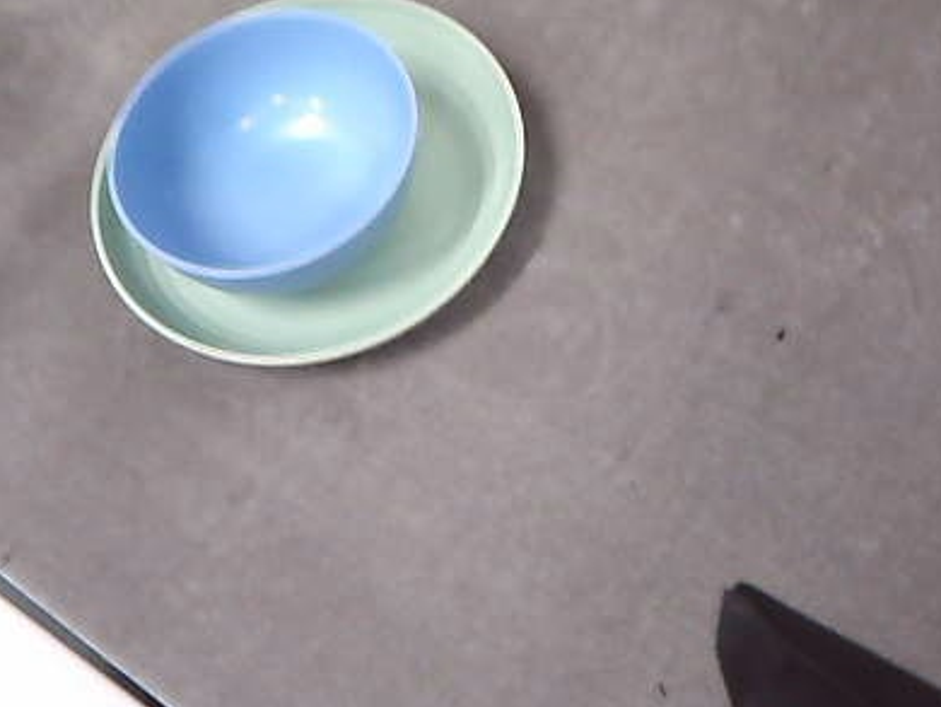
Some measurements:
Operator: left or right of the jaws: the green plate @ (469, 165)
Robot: Right.
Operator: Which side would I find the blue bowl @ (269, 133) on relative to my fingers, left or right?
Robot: Left.
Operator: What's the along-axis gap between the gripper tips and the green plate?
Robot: 38.1cm.
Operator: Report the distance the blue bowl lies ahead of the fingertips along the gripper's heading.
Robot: 41.0cm.
